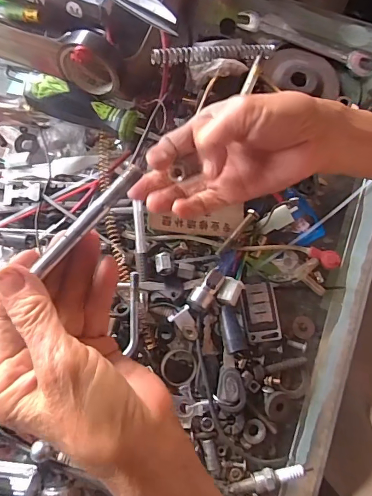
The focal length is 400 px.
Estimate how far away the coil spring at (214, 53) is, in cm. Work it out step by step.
Edge pixels: (150, 56), (276, 49)
Real size ~ 11.5 cm
Size in the image = sqrt((276 - 150)**2 + (56 - 49)**2) = 126 px
Depth = focal length * real size / size in the image = 400 * 11.5 / 126 = 36.5 cm
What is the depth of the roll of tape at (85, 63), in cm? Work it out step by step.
Edge pixels: (90, 30), (90, 94)
Real size ~ 5.6 cm
Size in the image = 94 - 30 = 64 px
Depth = focal length * real size / size in the image = 400 * 5.6 / 64 = 35.0 cm
